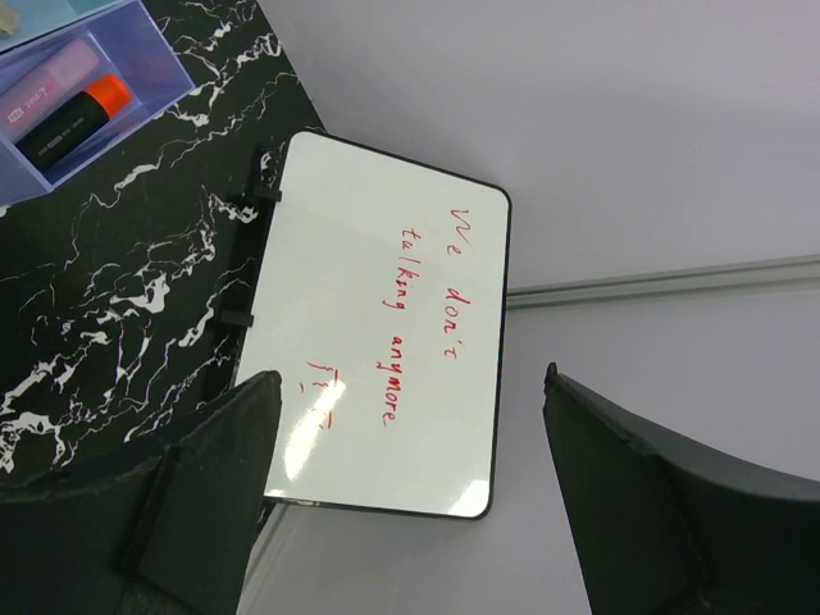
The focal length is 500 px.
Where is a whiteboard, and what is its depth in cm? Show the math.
Position in the image: (379, 300)
Opposite edges: (357, 506), (391, 157)
Size in the image = sqrt((391 - 357)^2 + (506 - 157)^2) = 351 px
Actual size: about 40.9 cm
Distance = focal length * actual size / size in the image = 500 * 40.9 / 351 = 58.3 cm
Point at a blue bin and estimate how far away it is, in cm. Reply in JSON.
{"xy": [132, 48], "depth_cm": 41.6}
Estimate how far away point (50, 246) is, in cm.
38.8
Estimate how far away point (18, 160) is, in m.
0.31
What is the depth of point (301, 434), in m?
0.51
